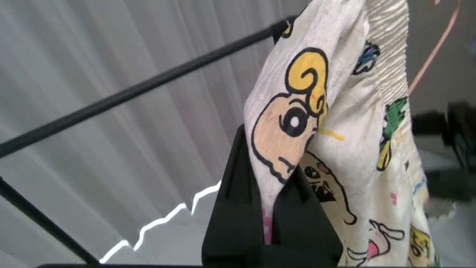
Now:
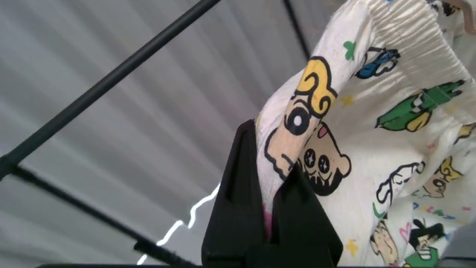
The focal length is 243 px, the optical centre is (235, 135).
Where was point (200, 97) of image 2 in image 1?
[177, 121]
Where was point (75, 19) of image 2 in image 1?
[73, 21]
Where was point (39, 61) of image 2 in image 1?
[21, 50]
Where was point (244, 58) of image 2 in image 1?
[227, 94]
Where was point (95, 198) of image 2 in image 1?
[38, 203]
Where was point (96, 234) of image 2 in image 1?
[26, 243]
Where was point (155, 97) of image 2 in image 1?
[133, 111]
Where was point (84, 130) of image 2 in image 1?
hidden
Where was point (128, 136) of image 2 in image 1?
[94, 144]
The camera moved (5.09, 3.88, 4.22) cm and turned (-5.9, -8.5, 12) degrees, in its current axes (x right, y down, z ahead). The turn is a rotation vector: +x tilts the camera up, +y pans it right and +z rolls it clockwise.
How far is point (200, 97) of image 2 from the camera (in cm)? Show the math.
Match in image 1: (177, 121)
Lens distortion: small
Corrected for the turn = (177, 121) rotated by (5.9, 8.5, -12) degrees = (209, 105)
Parallax in x = 209 - 200 = 9 px, too small to triangulate
Estimated depth: about 138.7 cm
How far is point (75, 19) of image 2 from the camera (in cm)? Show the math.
Match in image 1: (73, 21)
Lens distortion: small
Corrected for the turn = (73, 21) rotated by (5.9, 8.5, -12) degrees = (94, 33)
Parallax in x = 94 - 75 = 19 px
Pixels from centre = 94 - 235 = -141 px
Depth = (focal length * move right - pixels from centre * move ahead) / parallax = (243 * 5.09 - (-141) * 4.22) / 19 = (1236.87 - (-595.02)) / 19 = 1831.89 / 19 = 96.4 cm
